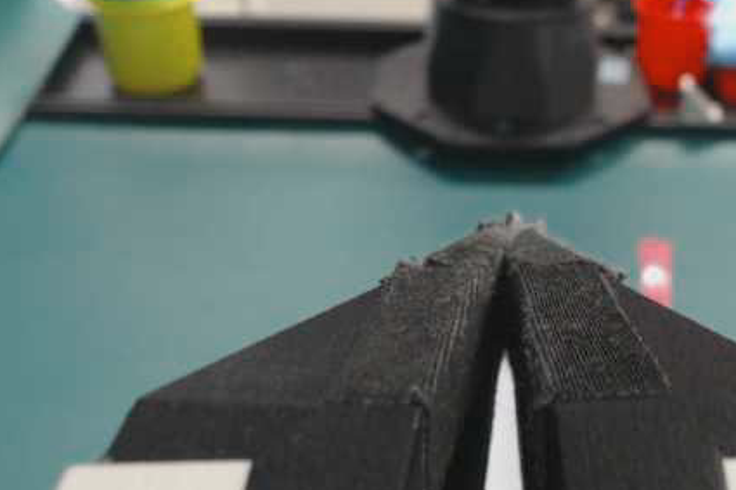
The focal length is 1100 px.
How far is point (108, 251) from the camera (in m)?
0.671
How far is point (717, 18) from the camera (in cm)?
85.2
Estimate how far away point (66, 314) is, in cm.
61.7
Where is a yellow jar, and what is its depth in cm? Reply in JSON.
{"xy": [148, 19], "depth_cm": 81.7}
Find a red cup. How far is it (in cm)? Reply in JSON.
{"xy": [669, 35], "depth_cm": 84.5}
